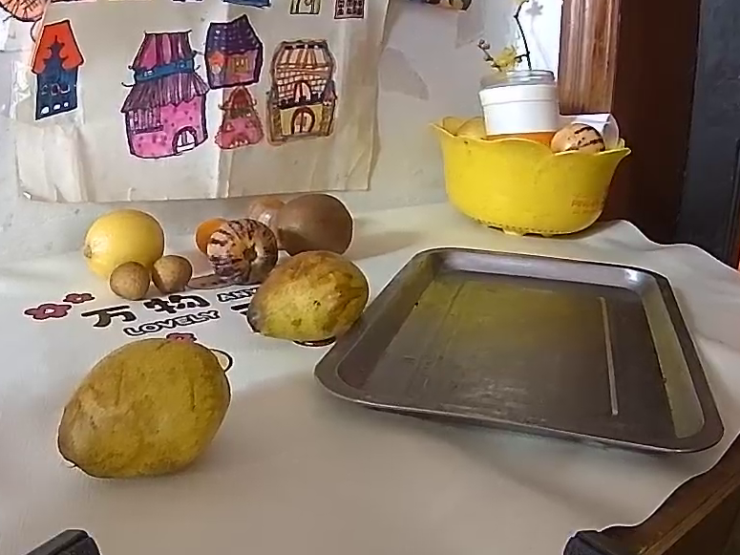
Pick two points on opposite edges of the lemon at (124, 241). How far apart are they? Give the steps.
Actual size ≈ 6.2 cm
Opposite edges: (82, 251), (164, 232)
Size in pixels = √((164 - 82)² + (251 - 232)²) = 84 px
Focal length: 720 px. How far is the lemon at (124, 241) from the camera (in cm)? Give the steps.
Depth = focal length · actual size / size in pixels = 720 · 6.2 / 84 = 53.1 cm
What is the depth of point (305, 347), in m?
0.42
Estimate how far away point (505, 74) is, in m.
0.68
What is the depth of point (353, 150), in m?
0.72
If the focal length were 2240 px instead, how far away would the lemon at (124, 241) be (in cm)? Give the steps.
Depth = focal length · actual size / size in pixels = 2240 · 6.2 / 84 = 165.3 cm
